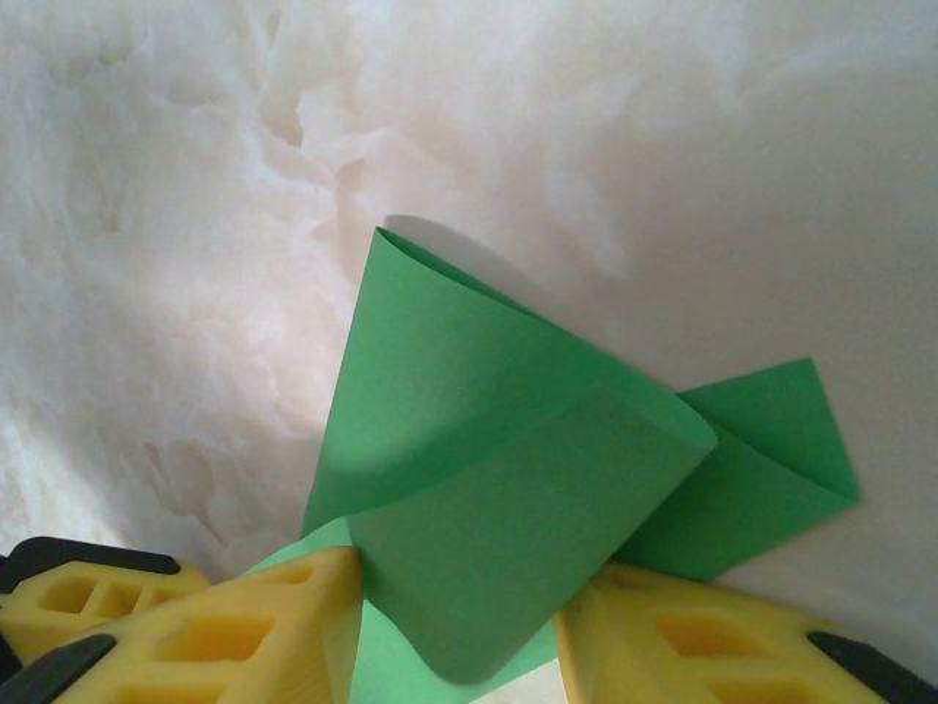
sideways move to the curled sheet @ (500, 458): right 0.4 centimetres
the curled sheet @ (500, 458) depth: 7.8 centimetres
